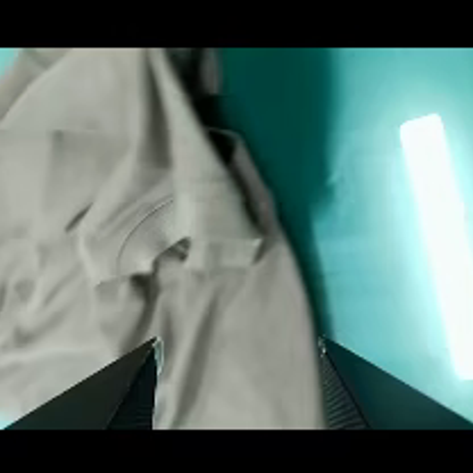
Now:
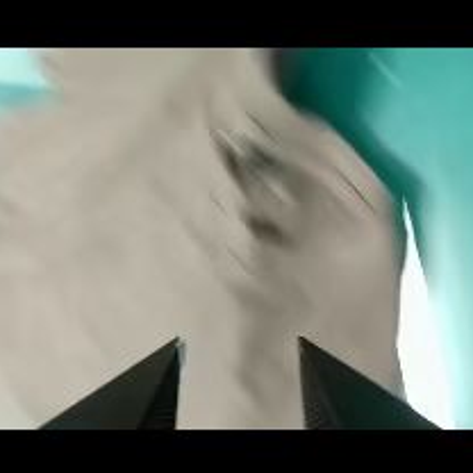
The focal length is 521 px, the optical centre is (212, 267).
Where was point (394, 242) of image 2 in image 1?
moved
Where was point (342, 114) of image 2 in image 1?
moved
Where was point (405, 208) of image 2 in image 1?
moved
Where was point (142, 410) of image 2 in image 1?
on the gripper
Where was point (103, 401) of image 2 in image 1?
on the gripper
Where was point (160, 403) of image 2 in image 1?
on the gripper
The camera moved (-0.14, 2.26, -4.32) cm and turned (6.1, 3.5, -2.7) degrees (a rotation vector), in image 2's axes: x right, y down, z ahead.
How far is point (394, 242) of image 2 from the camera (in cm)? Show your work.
In image 1: it moved, so can't triangulate
Estimated depth ~ 28.7 cm
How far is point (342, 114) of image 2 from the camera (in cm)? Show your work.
In image 1: it moved, so can't triangulate
Estimated depth ~ 29.0 cm
